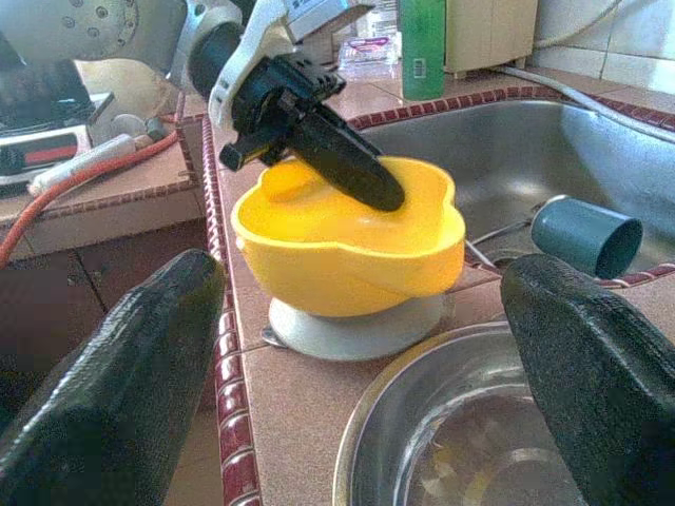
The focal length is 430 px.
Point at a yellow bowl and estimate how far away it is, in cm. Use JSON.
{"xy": [331, 255], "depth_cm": 16.8}
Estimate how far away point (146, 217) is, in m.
0.749
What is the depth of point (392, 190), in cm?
24.0
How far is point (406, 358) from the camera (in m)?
0.186
